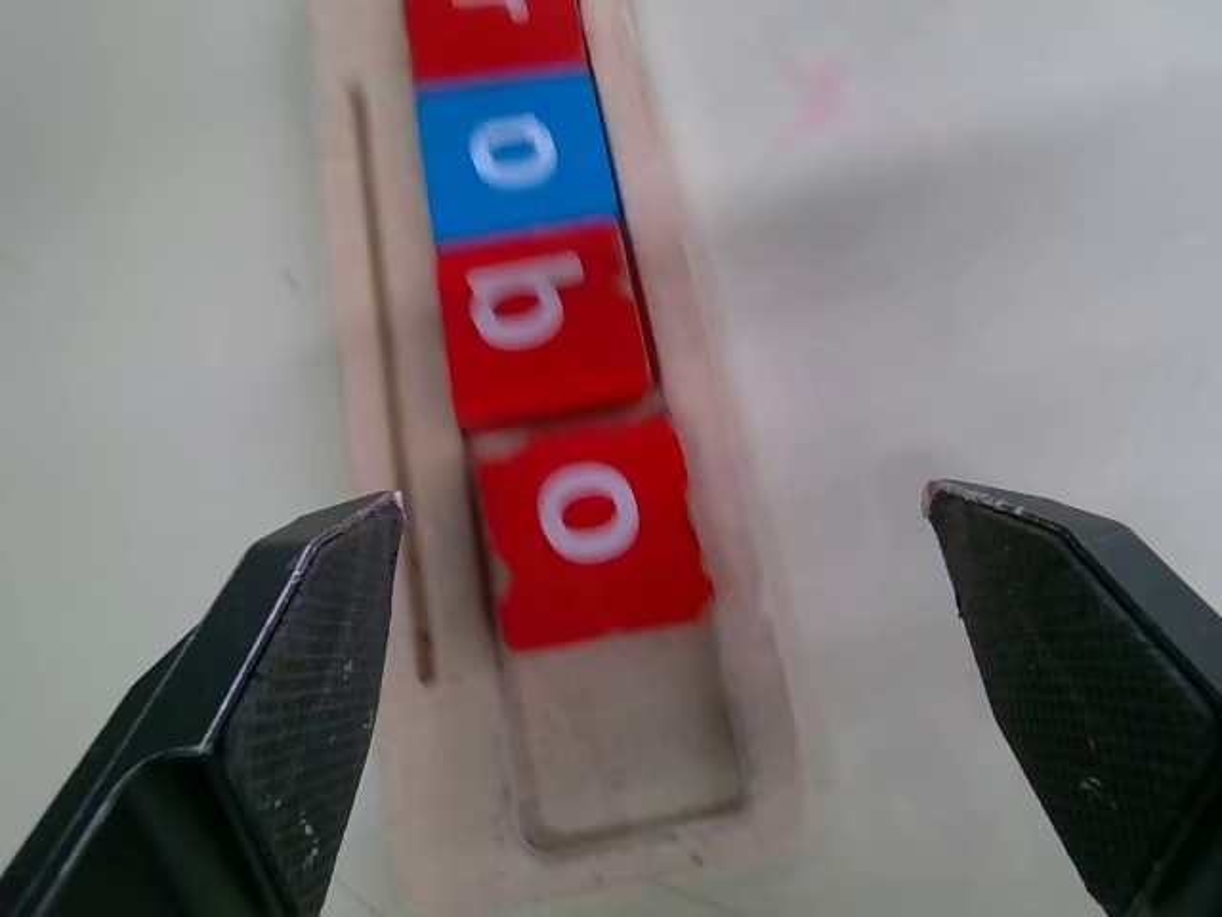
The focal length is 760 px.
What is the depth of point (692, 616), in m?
0.110
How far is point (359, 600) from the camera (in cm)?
8.4
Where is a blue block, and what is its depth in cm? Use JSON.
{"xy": [531, 132], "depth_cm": 13.0}
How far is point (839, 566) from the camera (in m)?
0.115
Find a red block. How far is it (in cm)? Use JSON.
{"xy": [592, 533], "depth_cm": 11.1}
